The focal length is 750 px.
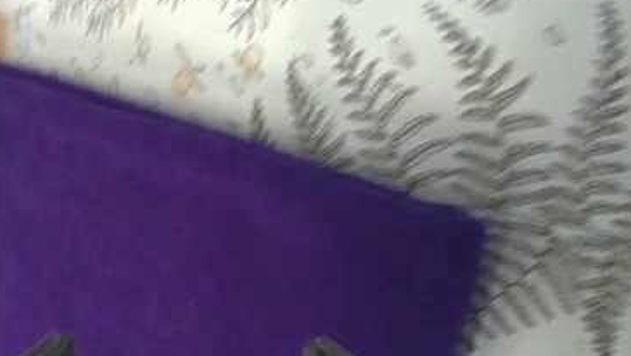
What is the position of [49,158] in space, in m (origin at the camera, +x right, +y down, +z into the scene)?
(-0.112, -0.009, 0.306)

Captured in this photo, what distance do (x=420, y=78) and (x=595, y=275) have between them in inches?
2.57

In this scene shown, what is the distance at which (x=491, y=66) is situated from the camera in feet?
0.631

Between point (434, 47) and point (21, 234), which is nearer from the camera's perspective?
point (434, 47)

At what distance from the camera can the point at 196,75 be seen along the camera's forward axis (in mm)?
260

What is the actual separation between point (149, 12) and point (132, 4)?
1.2cm

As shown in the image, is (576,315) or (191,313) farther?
(191,313)

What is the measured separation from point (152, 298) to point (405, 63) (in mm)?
121

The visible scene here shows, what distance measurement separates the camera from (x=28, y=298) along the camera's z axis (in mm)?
314

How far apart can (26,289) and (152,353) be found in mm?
90

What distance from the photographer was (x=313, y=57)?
0.227 metres

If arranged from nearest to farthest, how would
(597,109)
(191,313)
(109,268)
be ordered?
(597,109) < (191,313) < (109,268)

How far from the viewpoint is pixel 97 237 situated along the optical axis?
28.3cm

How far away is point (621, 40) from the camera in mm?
175

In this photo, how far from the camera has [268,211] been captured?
8.90 inches

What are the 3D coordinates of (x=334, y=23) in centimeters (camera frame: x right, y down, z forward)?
(0.4, -4.3, 22.3)

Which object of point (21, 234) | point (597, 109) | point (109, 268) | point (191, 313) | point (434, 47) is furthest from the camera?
point (21, 234)

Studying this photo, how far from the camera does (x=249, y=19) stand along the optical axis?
0.244 meters

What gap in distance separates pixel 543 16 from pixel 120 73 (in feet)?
0.531

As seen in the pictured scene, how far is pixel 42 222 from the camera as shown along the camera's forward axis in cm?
30.8

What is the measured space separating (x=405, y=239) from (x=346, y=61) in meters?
0.055

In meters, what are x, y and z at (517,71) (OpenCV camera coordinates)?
(0.046, -0.024, 0.189)

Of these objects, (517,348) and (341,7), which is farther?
(341,7)
